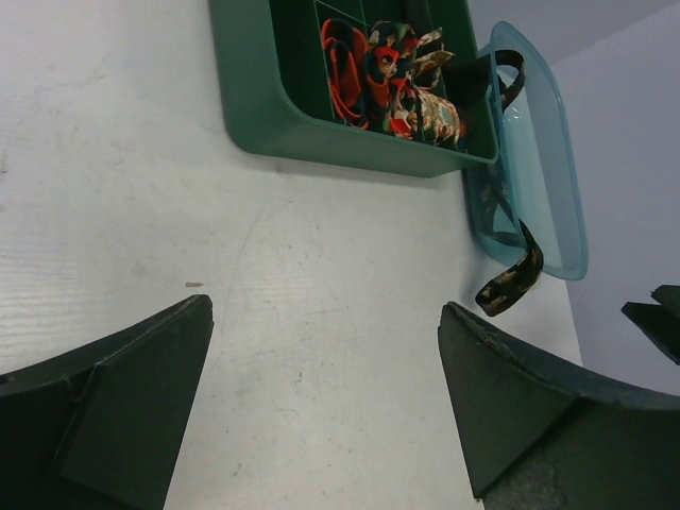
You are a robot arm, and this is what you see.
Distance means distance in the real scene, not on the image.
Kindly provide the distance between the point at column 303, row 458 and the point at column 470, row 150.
about 0.366m
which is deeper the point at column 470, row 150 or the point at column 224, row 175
the point at column 470, row 150
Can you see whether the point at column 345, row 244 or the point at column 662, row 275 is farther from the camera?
the point at column 662, row 275
